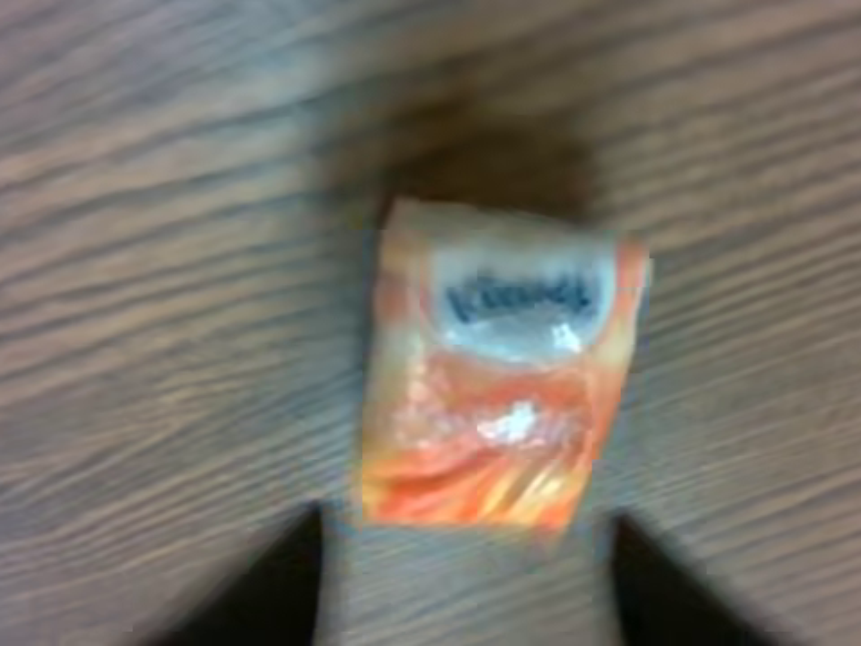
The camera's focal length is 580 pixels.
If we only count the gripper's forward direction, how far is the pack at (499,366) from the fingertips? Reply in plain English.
Depth-wise, along the approach, the pack at (499,366) lies in front of the fingers by 0.7 in.
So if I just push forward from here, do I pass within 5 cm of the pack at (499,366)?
yep
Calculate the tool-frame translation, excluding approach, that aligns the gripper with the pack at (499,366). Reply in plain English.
Aligning the claw with the pack at (499,366) in the gripper's frame takes 0.2 in right and 0.8 in up.
